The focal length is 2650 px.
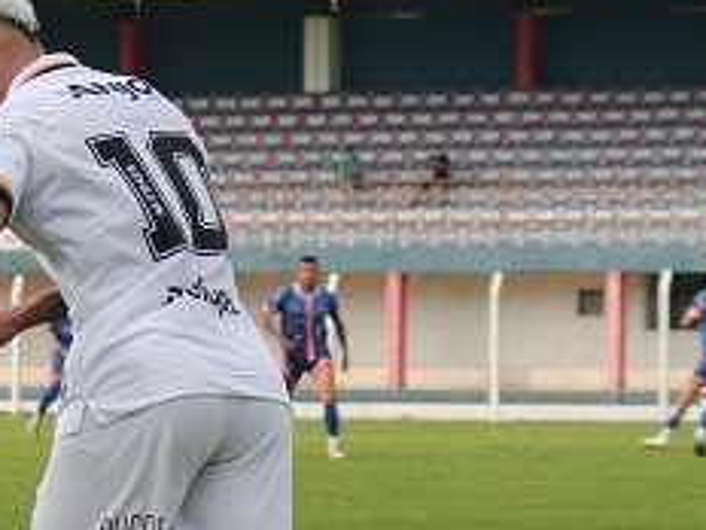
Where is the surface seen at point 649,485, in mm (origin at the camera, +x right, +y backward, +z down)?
(2468, -22127, 1837)

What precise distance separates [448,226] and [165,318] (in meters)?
43.8

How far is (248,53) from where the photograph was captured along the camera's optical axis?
5873cm

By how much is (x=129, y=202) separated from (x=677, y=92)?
161 ft

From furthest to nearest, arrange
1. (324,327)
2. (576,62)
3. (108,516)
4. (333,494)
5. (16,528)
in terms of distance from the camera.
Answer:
(576,62)
(324,327)
(333,494)
(16,528)
(108,516)

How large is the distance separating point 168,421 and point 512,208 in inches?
1748

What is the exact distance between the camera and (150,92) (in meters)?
5.84

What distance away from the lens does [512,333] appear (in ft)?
163

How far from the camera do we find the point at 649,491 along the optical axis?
2131 centimetres

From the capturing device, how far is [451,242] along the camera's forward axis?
48877 millimetres

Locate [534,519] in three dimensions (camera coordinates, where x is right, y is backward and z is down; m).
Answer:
(1.24, -18.22, 1.74)

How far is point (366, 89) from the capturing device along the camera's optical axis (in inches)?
2268

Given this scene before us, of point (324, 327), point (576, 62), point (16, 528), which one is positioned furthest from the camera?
point (576, 62)

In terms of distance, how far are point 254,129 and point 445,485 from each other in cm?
3411

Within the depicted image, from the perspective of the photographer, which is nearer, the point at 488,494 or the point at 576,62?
the point at 488,494

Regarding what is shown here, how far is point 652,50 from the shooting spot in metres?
56.0

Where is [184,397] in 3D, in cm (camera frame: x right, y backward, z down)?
(-35, -549, 27)

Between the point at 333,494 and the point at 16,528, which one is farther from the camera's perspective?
the point at 333,494

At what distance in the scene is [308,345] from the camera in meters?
27.9

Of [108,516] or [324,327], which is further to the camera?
[324,327]

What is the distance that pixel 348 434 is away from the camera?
110 feet

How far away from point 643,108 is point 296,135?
712 cm

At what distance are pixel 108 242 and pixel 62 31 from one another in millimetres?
55670
